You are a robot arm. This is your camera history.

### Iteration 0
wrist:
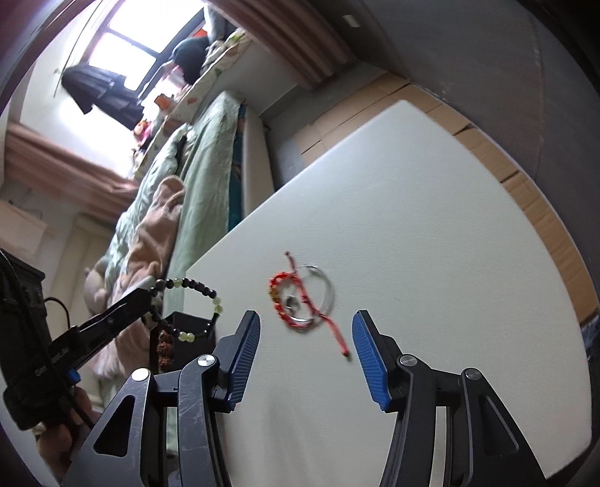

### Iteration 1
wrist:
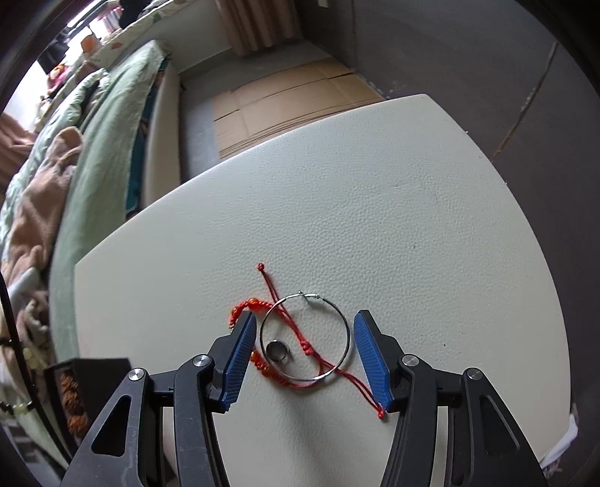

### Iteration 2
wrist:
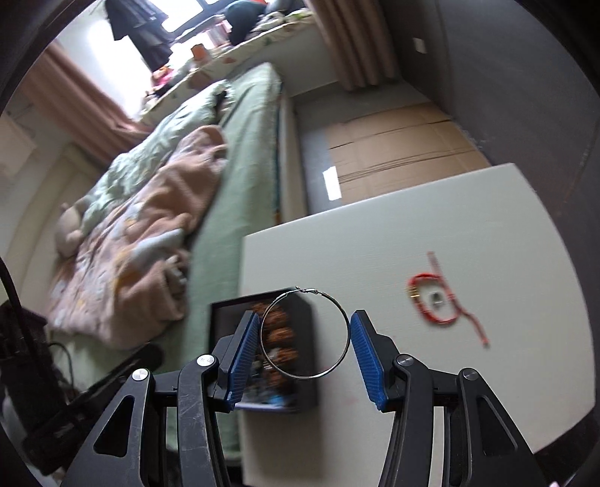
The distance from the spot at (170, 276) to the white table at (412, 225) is 36 cm.
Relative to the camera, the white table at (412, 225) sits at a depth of 25 cm.
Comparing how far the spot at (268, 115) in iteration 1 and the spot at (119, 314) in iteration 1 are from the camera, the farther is the spot at (268, 115) in iteration 1.
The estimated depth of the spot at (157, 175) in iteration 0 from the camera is 73 cm.
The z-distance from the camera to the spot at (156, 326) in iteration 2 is 32 cm.
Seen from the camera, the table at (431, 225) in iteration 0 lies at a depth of 15 cm.
